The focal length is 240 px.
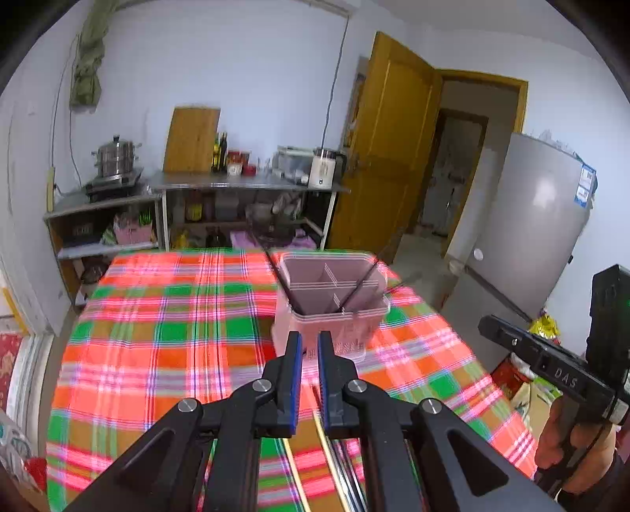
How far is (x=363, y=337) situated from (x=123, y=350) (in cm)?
37.4

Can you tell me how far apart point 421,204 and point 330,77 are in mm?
2499

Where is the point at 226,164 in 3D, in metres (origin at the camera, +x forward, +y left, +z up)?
(1.397, 0.559, 0.727)

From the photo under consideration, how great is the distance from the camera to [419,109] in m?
1.448

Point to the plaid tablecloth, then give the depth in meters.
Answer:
[165, 355], 0.297 meters

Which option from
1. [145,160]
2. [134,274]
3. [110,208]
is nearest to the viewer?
[134,274]

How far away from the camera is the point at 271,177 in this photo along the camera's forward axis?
1.465 meters

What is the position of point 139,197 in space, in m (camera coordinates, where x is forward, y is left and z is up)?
(0.894, 0.827, 0.372)

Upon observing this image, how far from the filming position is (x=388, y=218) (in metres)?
1.952

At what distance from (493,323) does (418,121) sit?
1.978m

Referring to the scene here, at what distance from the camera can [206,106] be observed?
45.75 inches

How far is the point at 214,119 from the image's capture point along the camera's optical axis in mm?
1201

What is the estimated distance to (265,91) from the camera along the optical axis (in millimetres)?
1272

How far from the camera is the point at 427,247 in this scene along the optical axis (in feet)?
10.122

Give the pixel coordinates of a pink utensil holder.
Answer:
(329, 311)

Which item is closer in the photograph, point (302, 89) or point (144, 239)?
point (144, 239)

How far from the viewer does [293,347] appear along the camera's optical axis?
0.105 m

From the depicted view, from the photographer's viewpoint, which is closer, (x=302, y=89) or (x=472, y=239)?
(x=302, y=89)

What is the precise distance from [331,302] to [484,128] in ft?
10.566
